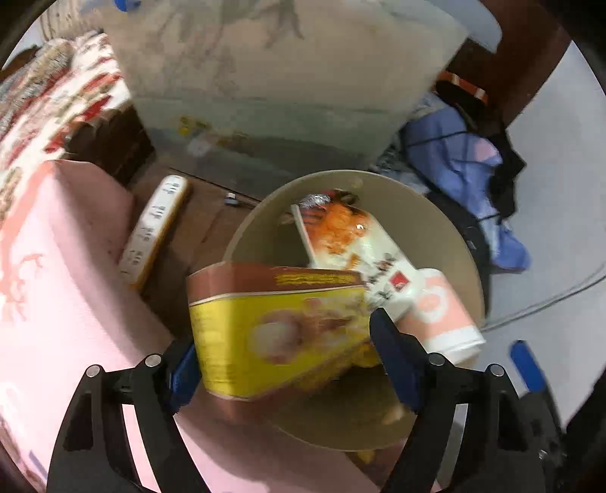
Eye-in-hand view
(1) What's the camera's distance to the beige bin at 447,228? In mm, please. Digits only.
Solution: 181
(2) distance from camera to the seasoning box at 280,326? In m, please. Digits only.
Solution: 0.090
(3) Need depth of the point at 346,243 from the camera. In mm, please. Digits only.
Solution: 171
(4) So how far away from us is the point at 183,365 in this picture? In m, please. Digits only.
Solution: 0.071
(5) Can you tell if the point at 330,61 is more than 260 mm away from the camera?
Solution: no
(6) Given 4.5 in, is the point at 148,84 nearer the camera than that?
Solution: no
